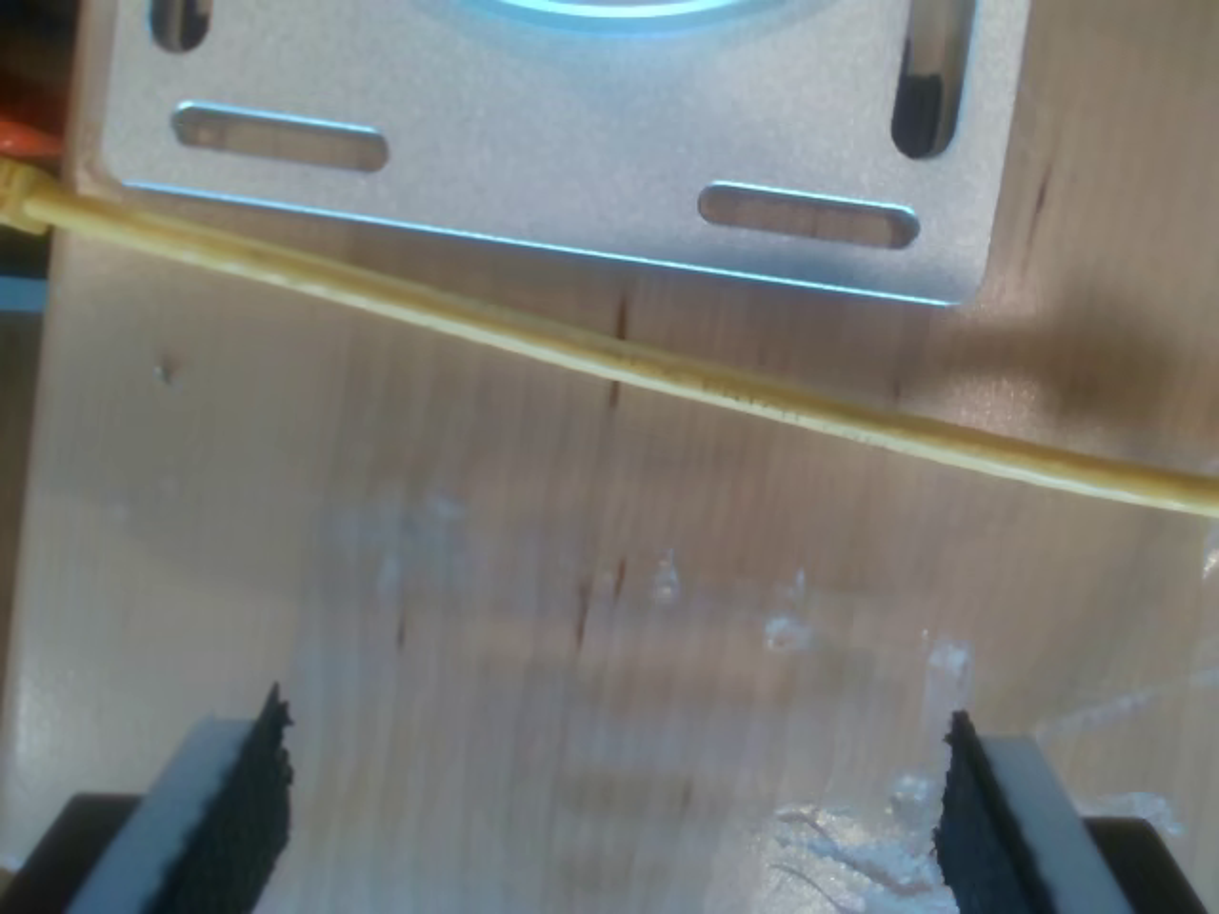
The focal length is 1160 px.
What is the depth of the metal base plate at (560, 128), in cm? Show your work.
True size ~ 12.4 cm
Edges: (101, 152), (1004, 152)
Size in pixels = 1004 - 101 = 903 px
Distance from the camera = focal length * true size / size in pixels = 1160 * 12.4 / 903 = 15.9 cm
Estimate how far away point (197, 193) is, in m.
0.162
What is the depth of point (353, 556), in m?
0.172
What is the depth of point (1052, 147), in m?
0.165
